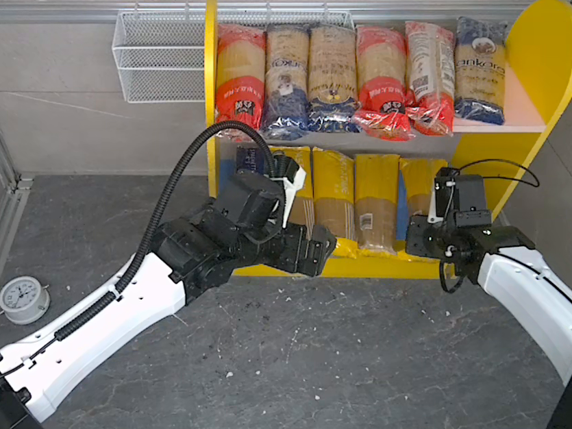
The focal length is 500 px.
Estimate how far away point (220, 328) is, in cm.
97.1
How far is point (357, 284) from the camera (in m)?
1.035
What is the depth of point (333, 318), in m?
0.989
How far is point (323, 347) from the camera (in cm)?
94.9
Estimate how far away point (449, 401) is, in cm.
88.5
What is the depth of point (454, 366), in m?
0.922
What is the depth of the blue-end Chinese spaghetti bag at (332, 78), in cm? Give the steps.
True span ≈ 7.6 cm
Edges: (307, 78), (358, 78)
Span in pixels = 358 − 307 = 51 px
Distance = focal length × true span ÷ span in pixels = 500 × 7.6 ÷ 51 = 74.5 cm
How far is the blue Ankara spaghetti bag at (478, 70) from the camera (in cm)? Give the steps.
True span ≈ 8.1 cm
Edges: (451, 69), (506, 71)
Span in pixels = √((506 − 451)² + (71 − 69)²) = 55 px
Distance = focal length × true span ÷ span in pixels = 500 × 8.1 ÷ 55 = 73.6 cm
